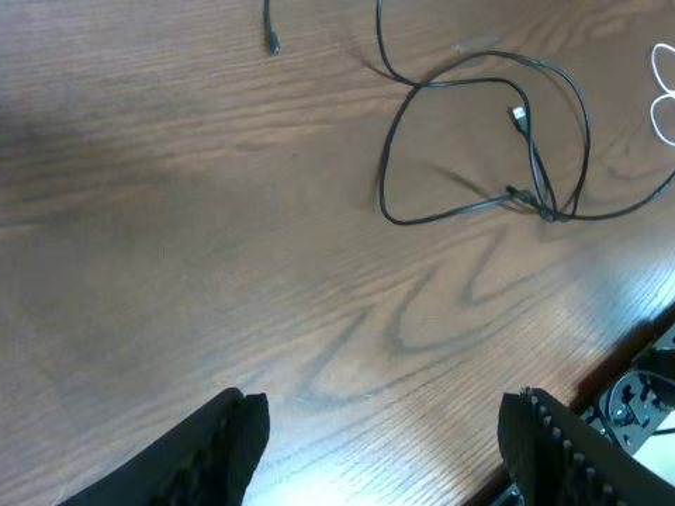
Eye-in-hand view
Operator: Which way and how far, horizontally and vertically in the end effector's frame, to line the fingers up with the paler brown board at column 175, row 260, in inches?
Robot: 6.9 inches left, then 4.0 inches down.
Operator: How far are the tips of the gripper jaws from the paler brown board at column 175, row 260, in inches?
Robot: Approximately 13.2 inches.
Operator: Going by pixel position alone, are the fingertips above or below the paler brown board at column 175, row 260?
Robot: Below.
